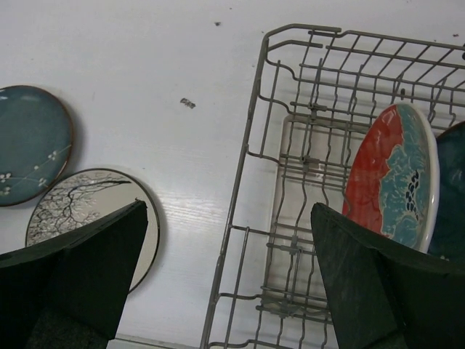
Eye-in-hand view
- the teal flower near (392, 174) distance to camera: 11.9 inches.
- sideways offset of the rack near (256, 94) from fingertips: Right: 1.0 inches.
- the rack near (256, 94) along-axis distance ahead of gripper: 8.7 inches.
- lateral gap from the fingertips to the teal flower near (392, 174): Right: 6.6 inches.
